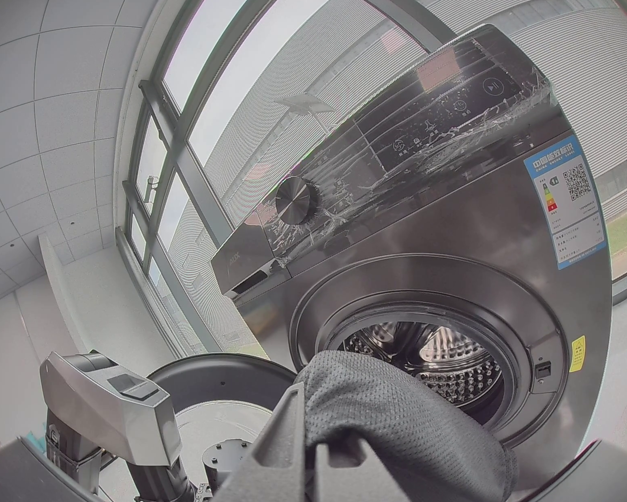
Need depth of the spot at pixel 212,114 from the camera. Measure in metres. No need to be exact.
1.2
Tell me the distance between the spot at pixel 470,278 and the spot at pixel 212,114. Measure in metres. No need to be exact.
1.6
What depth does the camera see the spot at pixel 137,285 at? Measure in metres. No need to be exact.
2.9
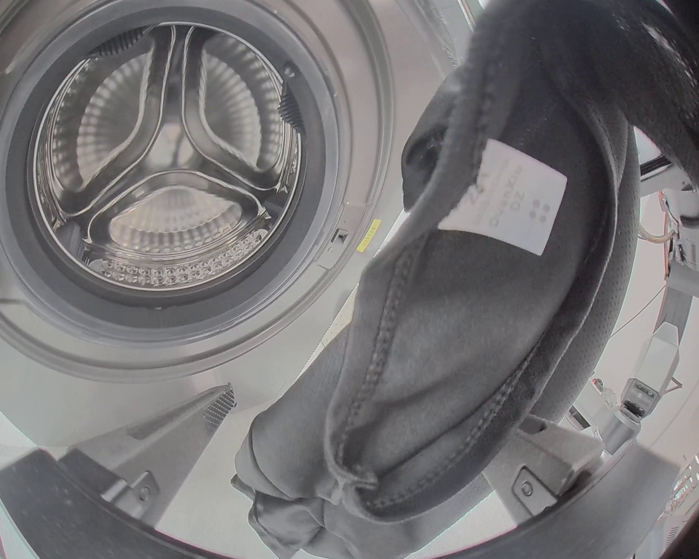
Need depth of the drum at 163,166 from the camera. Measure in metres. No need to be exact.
0.3
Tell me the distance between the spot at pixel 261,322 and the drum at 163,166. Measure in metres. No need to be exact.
0.3
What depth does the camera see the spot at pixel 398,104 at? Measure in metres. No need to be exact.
0.2
